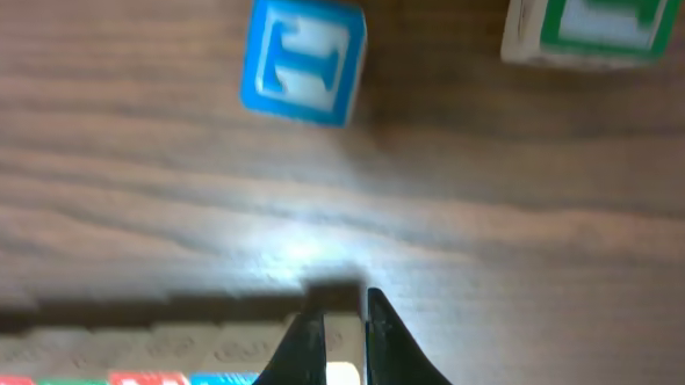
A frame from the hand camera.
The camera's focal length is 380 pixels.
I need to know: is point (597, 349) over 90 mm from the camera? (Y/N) Y
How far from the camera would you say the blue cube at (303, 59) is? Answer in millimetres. It's 100 mm away.
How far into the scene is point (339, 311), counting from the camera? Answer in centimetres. The camera is 15.3 cm from point (339, 311).
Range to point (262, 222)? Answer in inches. Somewhere near 5.7 in.
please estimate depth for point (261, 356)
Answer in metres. Roughly 0.140 m from the viewpoint.
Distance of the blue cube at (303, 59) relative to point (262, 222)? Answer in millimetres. About 69 mm, straight-line.
